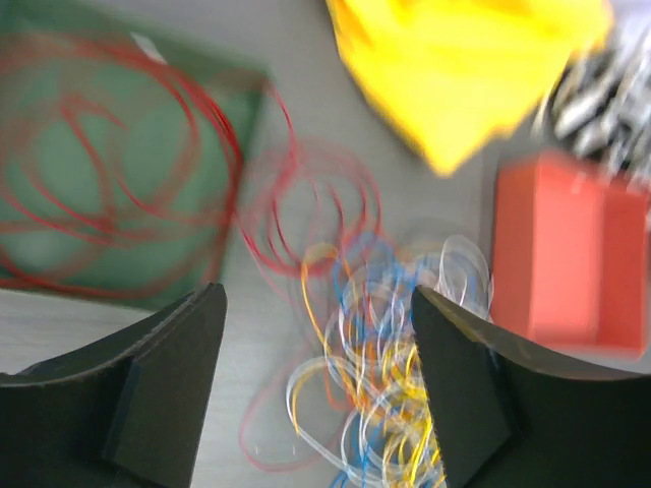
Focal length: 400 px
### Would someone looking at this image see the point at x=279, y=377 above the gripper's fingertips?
No.

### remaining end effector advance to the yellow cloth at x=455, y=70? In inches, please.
11.6 inches.

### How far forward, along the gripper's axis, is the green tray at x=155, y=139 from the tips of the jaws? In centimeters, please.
19.8 centimeters.

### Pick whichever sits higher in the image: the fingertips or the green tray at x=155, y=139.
The green tray at x=155, y=139.

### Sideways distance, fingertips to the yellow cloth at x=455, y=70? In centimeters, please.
Right 13.1 centimeters.

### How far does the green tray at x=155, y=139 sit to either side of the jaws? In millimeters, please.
Left 137 millimeters.

